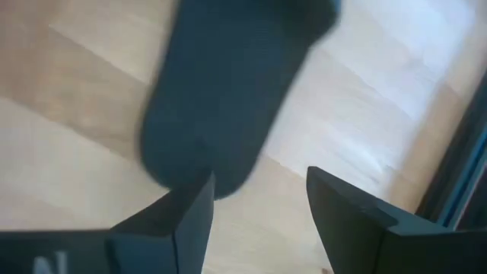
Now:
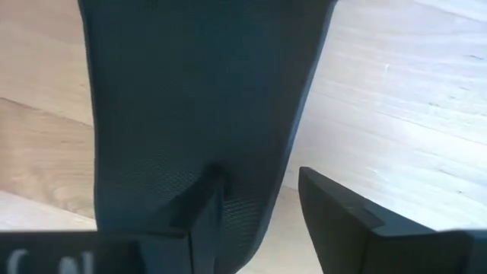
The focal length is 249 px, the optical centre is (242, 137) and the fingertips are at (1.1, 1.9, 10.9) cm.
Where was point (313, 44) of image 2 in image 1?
[294, 70]
